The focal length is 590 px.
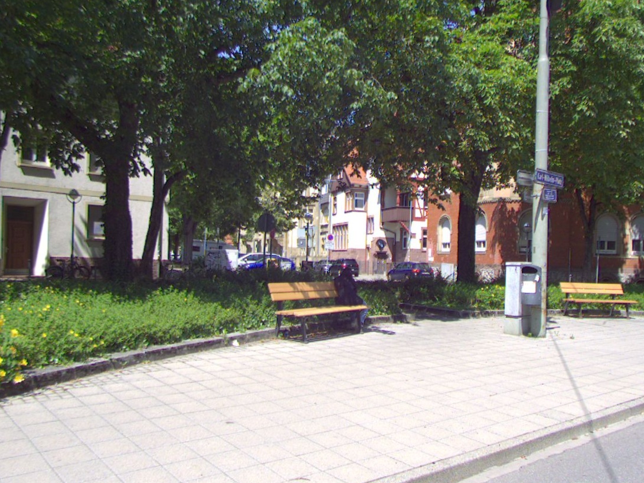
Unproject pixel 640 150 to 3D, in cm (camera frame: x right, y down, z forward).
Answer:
(837, -230, 1564)

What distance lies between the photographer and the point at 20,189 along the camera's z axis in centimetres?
2538

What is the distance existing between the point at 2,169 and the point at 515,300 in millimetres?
22479

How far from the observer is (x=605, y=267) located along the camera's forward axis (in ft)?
117

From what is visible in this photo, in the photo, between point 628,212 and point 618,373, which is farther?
point 628,212

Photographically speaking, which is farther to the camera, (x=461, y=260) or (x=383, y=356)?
(x=461, y=260)

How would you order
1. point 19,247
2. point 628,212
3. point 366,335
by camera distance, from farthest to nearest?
point 628,212, point 19,247, point 366,335

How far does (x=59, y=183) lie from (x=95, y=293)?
20.0m

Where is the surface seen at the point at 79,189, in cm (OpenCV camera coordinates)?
(-1127, -233, 2720)

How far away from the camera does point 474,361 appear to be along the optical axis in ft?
25.4

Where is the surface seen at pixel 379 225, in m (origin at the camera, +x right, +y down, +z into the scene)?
(5.71, -1.50, 58.16)

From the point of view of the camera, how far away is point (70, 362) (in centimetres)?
581

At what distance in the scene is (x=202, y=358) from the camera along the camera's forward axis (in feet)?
22.7

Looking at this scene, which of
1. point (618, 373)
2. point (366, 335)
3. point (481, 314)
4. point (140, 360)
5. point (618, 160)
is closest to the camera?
point (140, 360)

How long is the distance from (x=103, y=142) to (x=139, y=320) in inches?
217

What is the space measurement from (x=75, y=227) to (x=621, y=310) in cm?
2262

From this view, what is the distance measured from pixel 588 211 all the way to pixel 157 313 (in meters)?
34.0

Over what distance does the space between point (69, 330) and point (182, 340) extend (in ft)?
5.16

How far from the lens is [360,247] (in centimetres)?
6100

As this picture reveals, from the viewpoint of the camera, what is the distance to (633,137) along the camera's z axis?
15808 millimetres

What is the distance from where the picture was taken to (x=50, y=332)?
5.95m

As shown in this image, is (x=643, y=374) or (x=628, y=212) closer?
(x=643, y=374)

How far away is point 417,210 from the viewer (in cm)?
5539
